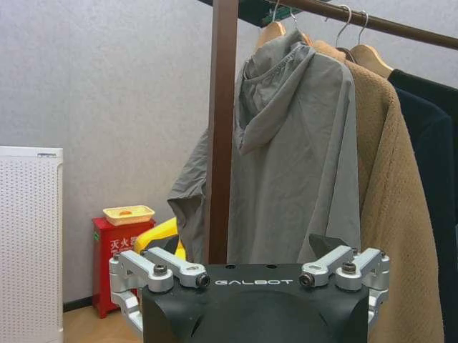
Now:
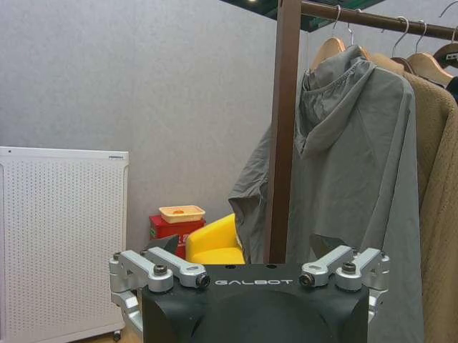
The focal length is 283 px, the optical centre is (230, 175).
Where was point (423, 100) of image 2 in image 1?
[363, 90]
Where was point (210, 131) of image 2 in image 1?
[159, 126]
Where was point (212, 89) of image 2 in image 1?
[160, 82]
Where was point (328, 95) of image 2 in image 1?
[266, 83]
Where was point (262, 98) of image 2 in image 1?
hidden
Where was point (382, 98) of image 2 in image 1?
[322, 86]
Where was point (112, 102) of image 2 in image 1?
[44, 92]
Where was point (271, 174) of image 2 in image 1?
[209, 171]
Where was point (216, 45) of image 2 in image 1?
[164, 35]
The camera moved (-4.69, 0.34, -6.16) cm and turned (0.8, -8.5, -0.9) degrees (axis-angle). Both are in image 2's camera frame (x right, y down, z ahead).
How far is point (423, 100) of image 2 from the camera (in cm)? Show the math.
Match in image 1: (363, 90)
Lens distortion: small
With the camera's turn undone = (363, 90) rotated by (-0.8, 8.5, 0.9) degrees = (419, 90)
Disparity in y = 90 − 100 = -10 px
Pixels from centre = 90 − 175 = -85 px
Depth = (focal length × move down − pixels from centre × move ahead) ÷ disparity = (283 × 0.34 − (-85) × (-6.16)) ÷ (-10) = (96.22 − 523.6) ÷ (-10) = -427.38 ÷ (-10) = 42.7 cm
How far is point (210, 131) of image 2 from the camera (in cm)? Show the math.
Match in image 1: (159, 126)
Lens distortion: small
With the camera's turn undone = (159, 126) rotated by (-0.8, 8.5, 0.9) degrees = (203, 130)
Disparity in x = 203 − 210 = -7 px, too small to triangulate
Depth ≈ 214.8 cm
